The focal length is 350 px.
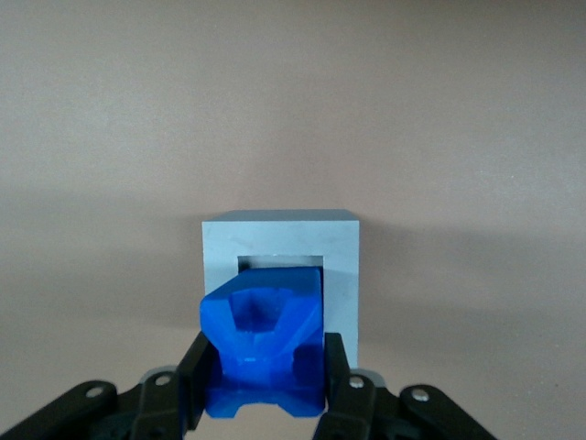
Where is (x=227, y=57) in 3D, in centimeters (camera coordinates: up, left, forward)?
(12.3, 5.2, 26.5)

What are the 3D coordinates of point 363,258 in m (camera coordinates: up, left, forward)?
(-0.030, -0.053, 0.279)

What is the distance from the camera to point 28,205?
0.28 meters

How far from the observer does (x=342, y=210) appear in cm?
26.9

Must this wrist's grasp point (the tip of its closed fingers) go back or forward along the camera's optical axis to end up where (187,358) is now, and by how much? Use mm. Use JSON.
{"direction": "back", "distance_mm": 32}

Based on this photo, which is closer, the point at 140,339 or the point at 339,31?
the point at 339,31

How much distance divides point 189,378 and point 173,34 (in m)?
0.25

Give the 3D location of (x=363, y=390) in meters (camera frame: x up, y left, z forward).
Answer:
(-0.049, -0.019, 0.101)

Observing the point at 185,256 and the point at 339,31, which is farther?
the point at 185,256

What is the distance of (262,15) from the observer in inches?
10.25

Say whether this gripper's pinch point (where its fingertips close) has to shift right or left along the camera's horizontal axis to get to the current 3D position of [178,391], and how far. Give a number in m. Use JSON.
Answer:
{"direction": "left", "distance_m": 0.025}

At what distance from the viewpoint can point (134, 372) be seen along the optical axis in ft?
0.97

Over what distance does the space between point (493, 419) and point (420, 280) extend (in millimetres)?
135

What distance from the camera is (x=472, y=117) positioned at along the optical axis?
10.39 inches

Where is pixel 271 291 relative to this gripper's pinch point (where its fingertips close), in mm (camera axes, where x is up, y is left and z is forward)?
(22, 2, 0)

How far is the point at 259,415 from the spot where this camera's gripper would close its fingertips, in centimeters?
18.2

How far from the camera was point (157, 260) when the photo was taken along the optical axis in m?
0.28

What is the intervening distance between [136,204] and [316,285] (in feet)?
0.60

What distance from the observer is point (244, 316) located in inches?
5.78

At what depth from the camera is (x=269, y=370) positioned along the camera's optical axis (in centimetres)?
13.8

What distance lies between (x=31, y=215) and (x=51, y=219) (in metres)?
0.02

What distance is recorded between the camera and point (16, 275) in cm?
29.0

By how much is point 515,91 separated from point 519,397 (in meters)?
0.24

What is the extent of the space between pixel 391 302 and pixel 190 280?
6.40 inches

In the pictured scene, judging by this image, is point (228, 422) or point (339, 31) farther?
point (228, 422)
